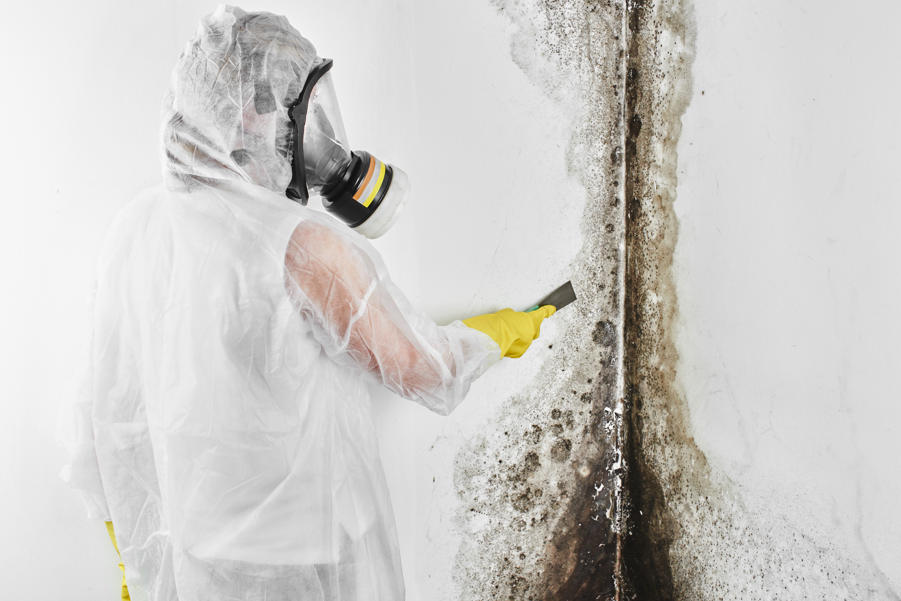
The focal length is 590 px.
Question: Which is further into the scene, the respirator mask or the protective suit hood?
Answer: The respirator mask

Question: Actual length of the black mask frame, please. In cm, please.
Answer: 18.6 centimeters

